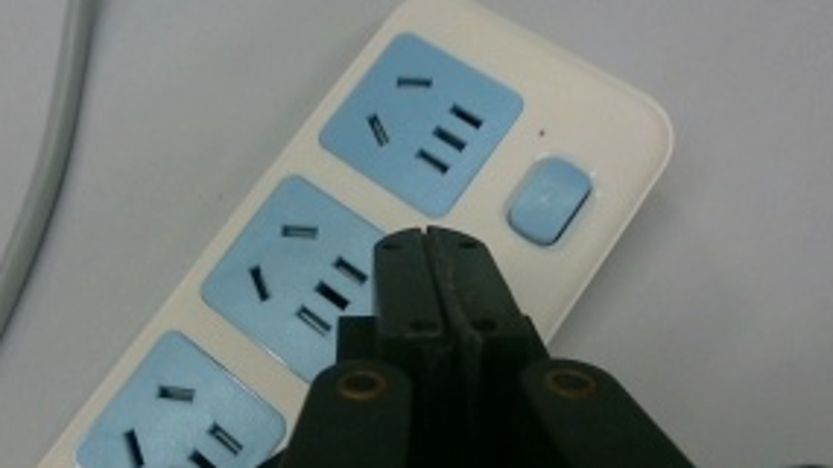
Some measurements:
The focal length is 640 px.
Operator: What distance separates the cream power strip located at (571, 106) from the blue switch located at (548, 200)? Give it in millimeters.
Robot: 22 millimeters.
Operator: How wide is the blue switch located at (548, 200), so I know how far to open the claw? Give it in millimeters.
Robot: 12 millimeters.
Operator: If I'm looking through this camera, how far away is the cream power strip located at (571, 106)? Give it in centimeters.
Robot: 14 centimeters.
